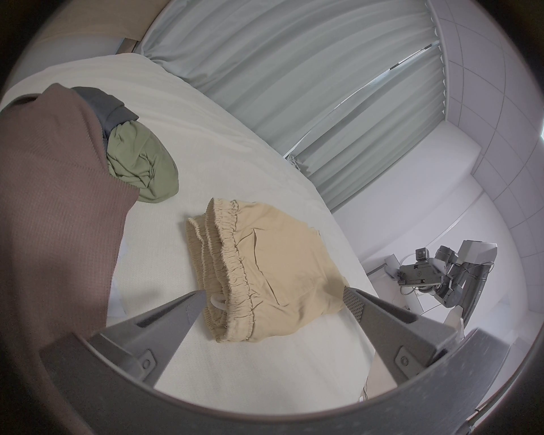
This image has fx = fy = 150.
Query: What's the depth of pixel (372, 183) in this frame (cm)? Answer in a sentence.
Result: Pixel (372, 183) is at a depth of 190.9 cm.
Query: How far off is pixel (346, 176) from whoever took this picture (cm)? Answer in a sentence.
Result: From where the picture was taken, pixel (346, 176) is about 169.0 cm away.
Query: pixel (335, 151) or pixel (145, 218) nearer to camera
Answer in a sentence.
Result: Checking pixel (335, 151) against pixel (145, 218), the one with less depth is pixel (145, 218).
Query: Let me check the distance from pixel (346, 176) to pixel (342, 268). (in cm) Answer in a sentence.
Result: As the crow flies, pixel (346, 176) to pixel (342, 268) is 150.1 cm.
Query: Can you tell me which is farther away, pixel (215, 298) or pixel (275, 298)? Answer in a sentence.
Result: Out of pixel (215, 298) and pixel (275, 298), the one further from the camera is pixel (275, 298).
